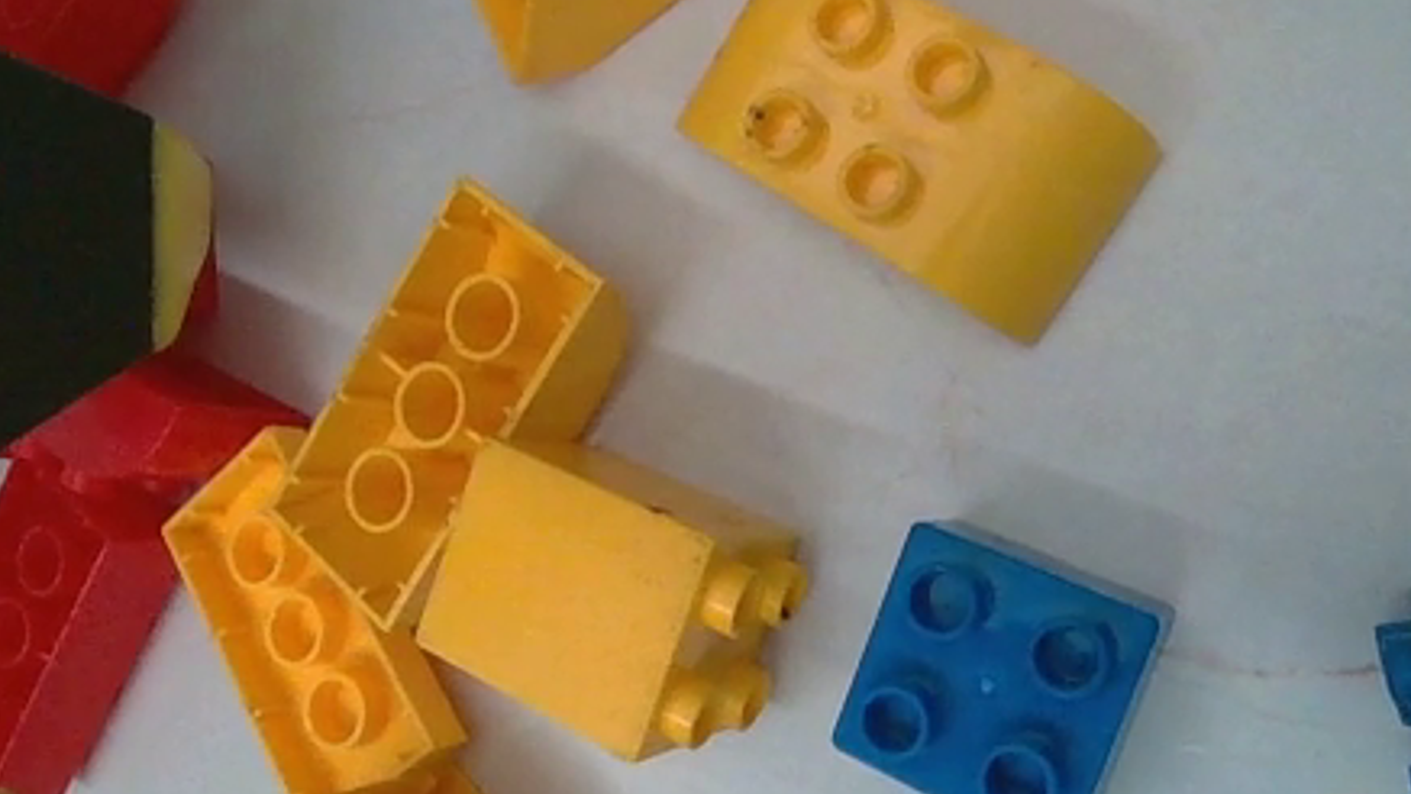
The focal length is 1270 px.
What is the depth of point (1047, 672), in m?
0.15
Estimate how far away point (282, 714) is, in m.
0.22
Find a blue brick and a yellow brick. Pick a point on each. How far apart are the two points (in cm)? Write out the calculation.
Blue brick: pixel (999, 679), depth ≈ 15.5 cm
Yellow brick: pixel (915, 130), depth ≈ 16.5 cm
Gap in the image plane ≈ 7.0 cm
Depth gap = 16.5 - 15.5 = 1.0 cm
Straight-line distance = √(gap in the image plane² + depth gap²) = √(7.0² + 1.0²) = 7.1 cm
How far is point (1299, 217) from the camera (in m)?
0.16
